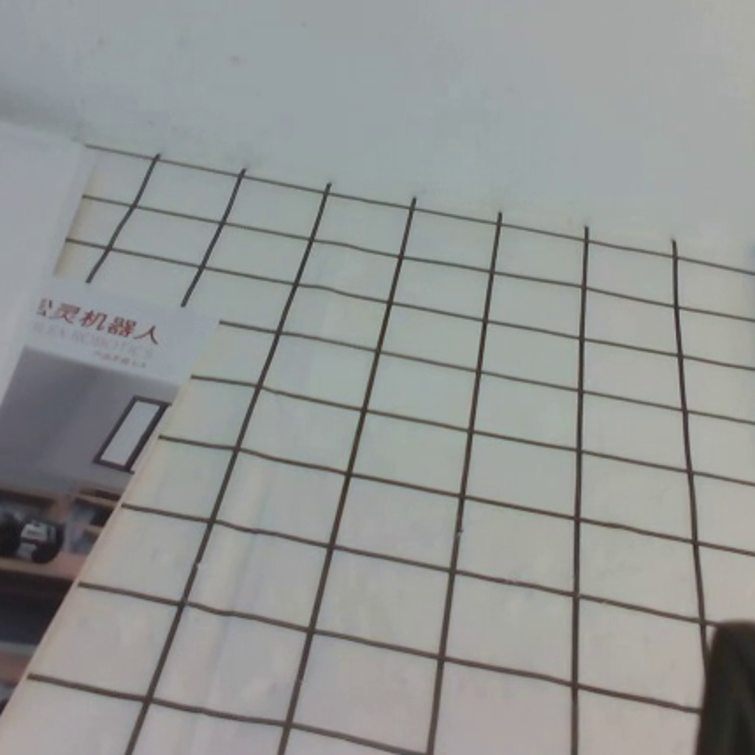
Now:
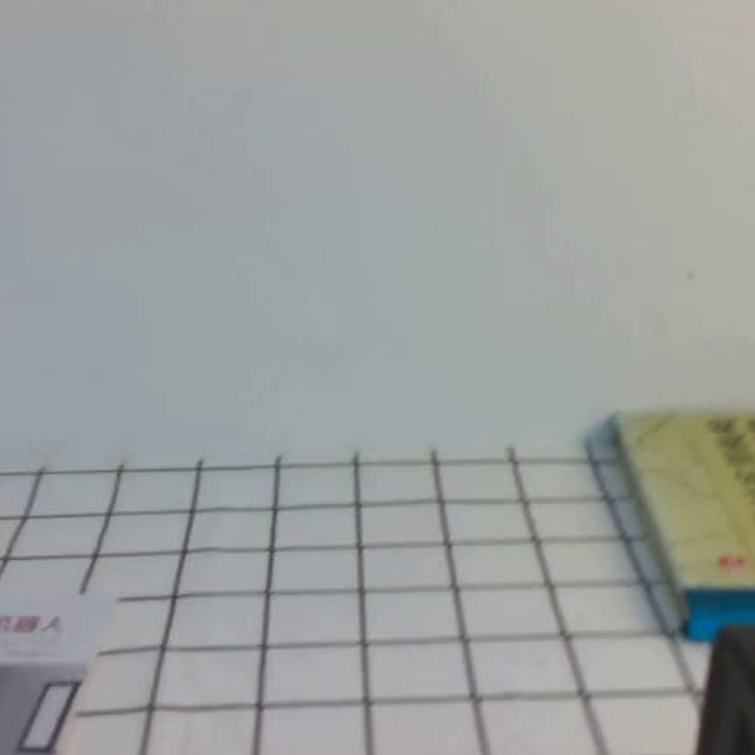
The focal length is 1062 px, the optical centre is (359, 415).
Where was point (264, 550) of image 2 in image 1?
[381, 302]
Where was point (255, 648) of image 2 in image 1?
[355, 410]
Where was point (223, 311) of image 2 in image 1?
[391, 14]
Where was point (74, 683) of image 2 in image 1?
[162, 404]
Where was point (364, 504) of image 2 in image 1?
[498, 273]
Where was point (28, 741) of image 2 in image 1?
[107, 455]
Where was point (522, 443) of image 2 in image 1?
[687, 239]
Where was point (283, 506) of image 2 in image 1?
[410, 256]
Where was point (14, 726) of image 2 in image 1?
[95, 435]
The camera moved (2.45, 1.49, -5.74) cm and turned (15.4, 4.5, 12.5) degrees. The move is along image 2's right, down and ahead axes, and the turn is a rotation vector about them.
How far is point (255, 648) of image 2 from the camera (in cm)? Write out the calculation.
Same point in image 1: (355, 410)
Lens distortion: small
With the camera's turn undone = (355, 410) rotated by (-15.4, -4.5, -12.5) degrees = (301, 711)
Shift in y = 711 - 648 = 63 px
Pixels from centre = 711 - 415 = 296 px
Depth = (focal length * move down - pixels from centre * move ahead) / shift = (1062 * 1.49 - 296 * (-5.74)) / 63 = (1582.38 - (-1699.04)) / 63 = 3281.42 / 63 = 52.1 cm
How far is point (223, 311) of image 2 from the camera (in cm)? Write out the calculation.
Same point in image 1: (391, 14)
Lens distortion: small
With the camera's turn undone = (391, 14) rotated by (-15.4, -4.5, -12.5) degrees = (256, 325)
Shift in x = 256 - 223 = 33 px
Pixels from centre = 256 - 359 = -103 px
Depth = (focal length * move right - pixels from centre * move ahead) / shift = (1062 * 2.45 - (-103) * (-5.74)) / 33 = (2601.9 - 591.22) / 33 = 2010.68 / 33 = 60.9 cm
